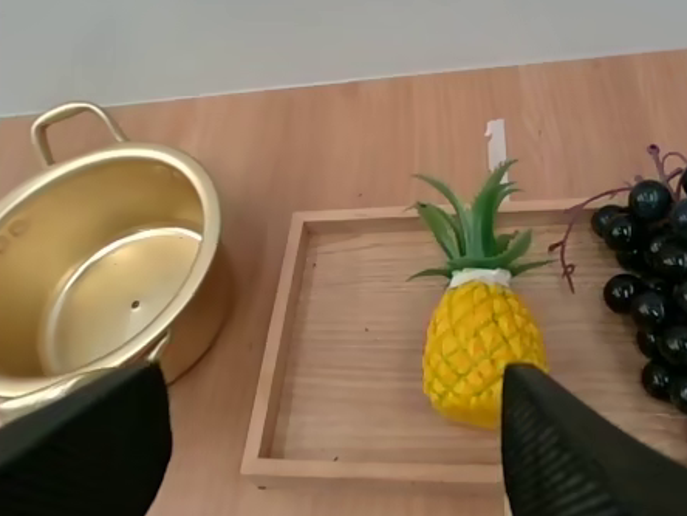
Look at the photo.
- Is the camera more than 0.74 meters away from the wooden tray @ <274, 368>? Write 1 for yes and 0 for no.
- 0
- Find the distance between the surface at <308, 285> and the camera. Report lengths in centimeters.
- Looks like 37.3 centimeters.
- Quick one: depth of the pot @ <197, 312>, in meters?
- 0.340 meters.
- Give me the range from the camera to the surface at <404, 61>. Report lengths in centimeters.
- 45.6 centimeters.
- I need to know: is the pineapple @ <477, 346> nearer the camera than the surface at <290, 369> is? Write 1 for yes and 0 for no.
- 1
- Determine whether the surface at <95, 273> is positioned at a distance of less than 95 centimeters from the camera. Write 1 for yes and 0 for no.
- 1
